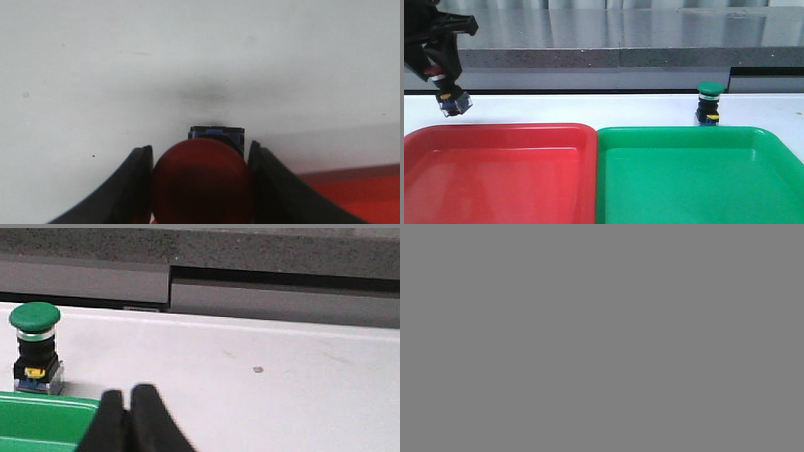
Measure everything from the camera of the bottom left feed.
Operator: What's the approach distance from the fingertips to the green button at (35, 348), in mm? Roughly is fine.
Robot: Approximately 254 mm.
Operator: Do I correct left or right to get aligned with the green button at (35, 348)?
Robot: The green button at (35, 348)? left.
